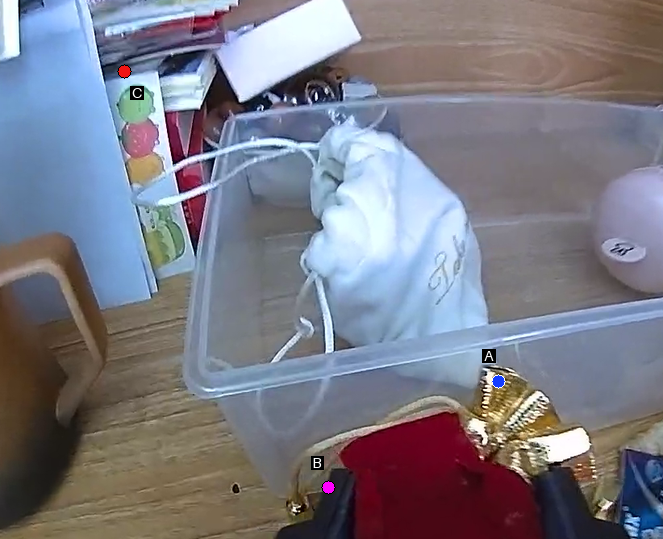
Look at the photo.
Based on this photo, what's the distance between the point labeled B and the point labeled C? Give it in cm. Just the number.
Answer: 19.5
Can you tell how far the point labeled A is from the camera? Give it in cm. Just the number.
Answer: 11.7
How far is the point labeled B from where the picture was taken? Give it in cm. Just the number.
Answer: 10.0
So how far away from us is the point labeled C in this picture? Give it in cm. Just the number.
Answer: 20.0
